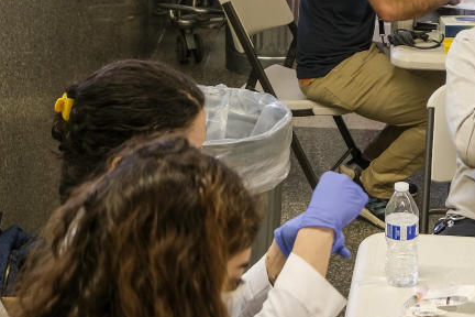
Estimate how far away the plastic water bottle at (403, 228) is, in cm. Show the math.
Endpoints: (402, 181), (402, 288)
Real span ≈ 22.3 cm
Span in pixels = 288 - 181 = 107 px
Focal length ≈ 1150 px
Depth = focal length * real span / span in pixels = 1150 * 22.3 / 107 = 239.7 cm
